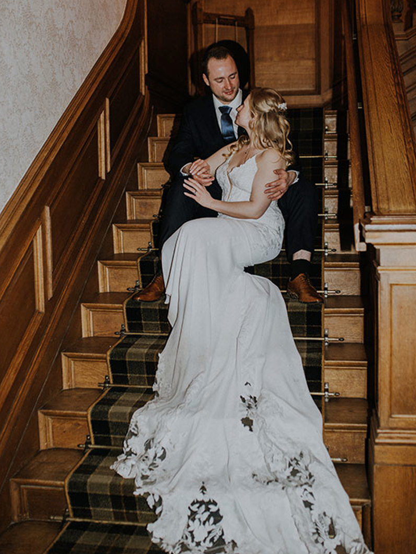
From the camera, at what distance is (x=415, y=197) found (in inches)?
83.8

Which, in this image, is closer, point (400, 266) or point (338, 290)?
point (400, 266)

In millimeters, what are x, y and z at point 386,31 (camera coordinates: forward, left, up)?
(3111, -944, 1297)

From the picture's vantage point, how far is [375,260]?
212 cm

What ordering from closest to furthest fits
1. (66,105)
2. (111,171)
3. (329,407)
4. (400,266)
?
(400,266)
(329,407)
(66,105)
(111,171)

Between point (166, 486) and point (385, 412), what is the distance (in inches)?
33.4

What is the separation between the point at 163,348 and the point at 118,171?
1.39m

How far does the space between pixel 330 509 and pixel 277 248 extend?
4.27 feet

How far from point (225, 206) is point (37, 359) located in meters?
1.13

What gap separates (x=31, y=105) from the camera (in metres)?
2.65

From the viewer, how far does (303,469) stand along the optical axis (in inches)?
84.8

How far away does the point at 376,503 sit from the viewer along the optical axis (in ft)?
6.96

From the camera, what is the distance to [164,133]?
4.50m

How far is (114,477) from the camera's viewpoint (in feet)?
7.62

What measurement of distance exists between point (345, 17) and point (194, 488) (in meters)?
3.19

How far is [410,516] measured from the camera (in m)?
2.10

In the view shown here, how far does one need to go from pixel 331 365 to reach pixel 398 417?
0.55 metres

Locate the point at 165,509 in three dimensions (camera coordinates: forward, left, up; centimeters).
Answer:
(214, 15, -85)

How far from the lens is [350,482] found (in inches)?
90.2

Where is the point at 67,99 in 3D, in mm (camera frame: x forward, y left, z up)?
(3056, 731, 922)

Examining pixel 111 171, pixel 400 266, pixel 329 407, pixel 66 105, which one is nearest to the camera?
pixel 400 266

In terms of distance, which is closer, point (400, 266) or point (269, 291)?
point (400, 266)

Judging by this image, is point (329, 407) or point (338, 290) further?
point (338, 290)
